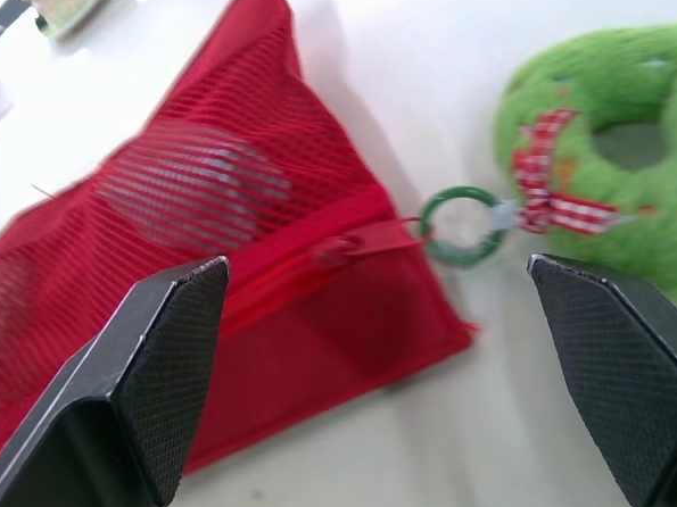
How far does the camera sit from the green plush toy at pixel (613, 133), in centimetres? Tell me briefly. The distance between the lens and the green plush toy at pixel (613, 133) is 11.5cm.
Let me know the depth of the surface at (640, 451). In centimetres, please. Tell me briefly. From where the picture was taken, the surface at (640, 451) is about 6.7cm away.
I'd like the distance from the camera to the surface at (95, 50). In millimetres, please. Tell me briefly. Measured from the camera, the surface at (95, 50) is 392mm away.
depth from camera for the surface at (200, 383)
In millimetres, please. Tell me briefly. The depth of the surface at (200, 383) is 79mm.
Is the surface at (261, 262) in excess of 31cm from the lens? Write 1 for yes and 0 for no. 0
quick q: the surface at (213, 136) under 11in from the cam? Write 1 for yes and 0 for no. 1
